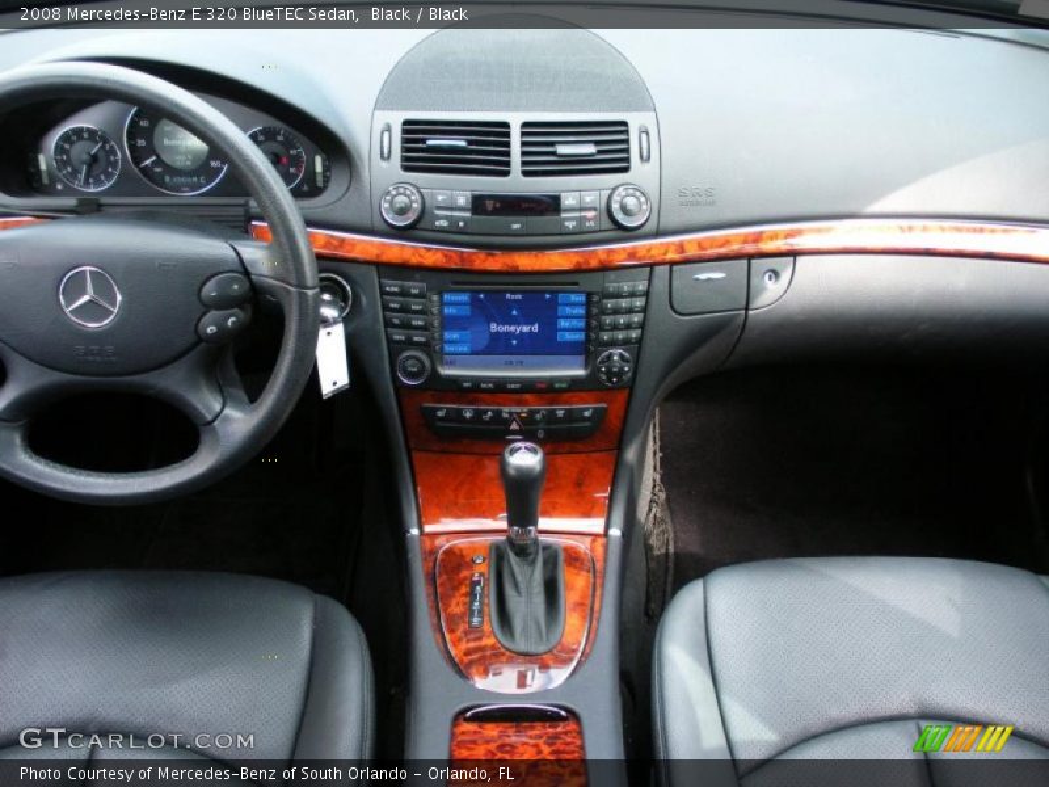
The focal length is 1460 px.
Q1. What's the camera's distance to the climate control panel near (515, 211)?
A1. About 4.6 ft.

Q2. What's the range from the camera to the leather shift boot near (527, 598)?
A2. About 4.7 ft.

Q3. Tell me how far into the scene the spot at (572, 668) sits, measured from the camera.
A3. About 4.6 ft.

Q4. Find the depth of the instrument cluster near (164, 154).
A4. About 4.6 ft.

Q5. How far from the camera would you say the spot at (100, 315) is?
A5. About 4.1 ft.

Q6. How far from the camera would you say the spot at (665, 22) is?
A6. About 4.9 ft.

